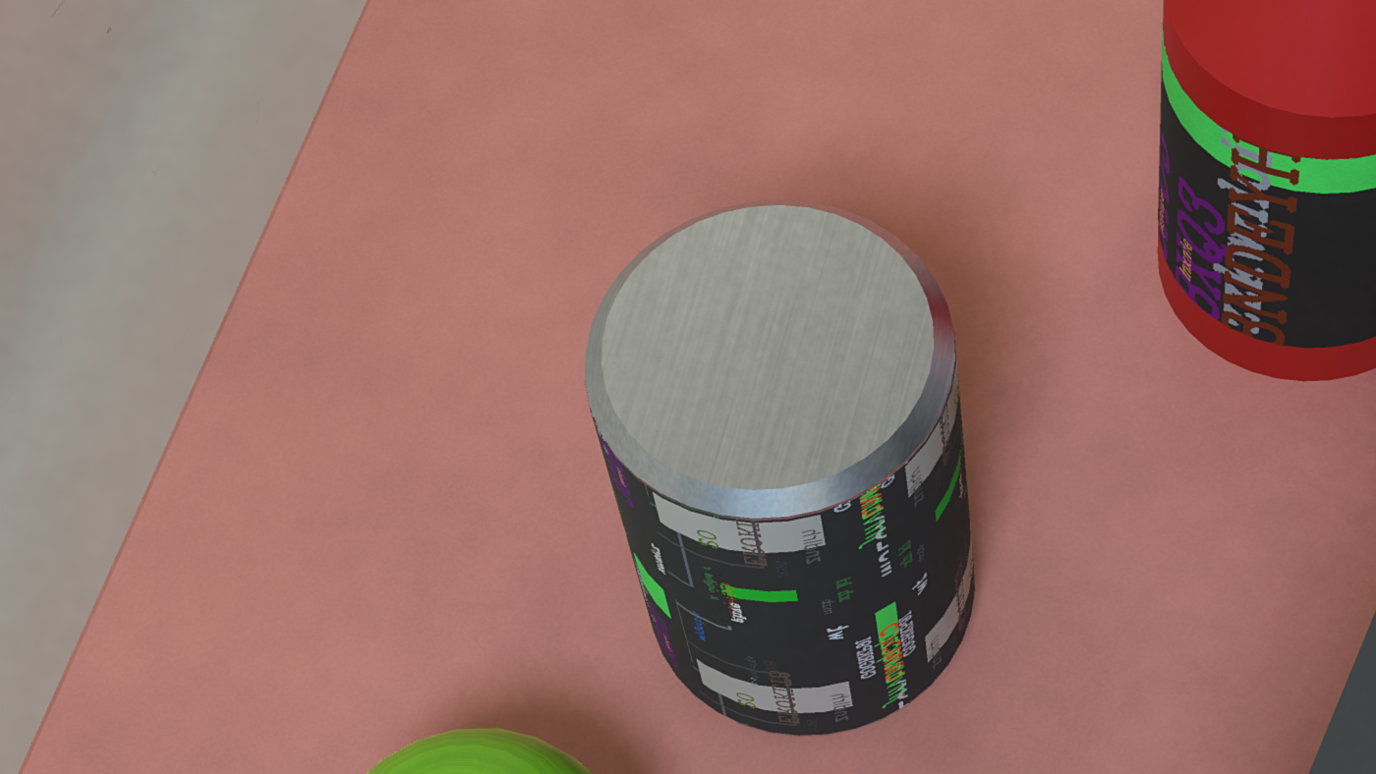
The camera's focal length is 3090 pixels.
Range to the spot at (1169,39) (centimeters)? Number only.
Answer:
65.2
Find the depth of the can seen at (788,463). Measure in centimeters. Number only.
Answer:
59.5
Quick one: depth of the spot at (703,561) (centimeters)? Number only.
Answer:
61.7
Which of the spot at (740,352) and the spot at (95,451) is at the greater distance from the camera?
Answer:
spot at (95,451)
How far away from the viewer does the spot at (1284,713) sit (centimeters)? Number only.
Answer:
67.5
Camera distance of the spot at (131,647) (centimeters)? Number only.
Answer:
71.7
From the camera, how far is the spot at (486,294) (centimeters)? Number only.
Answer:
75.6
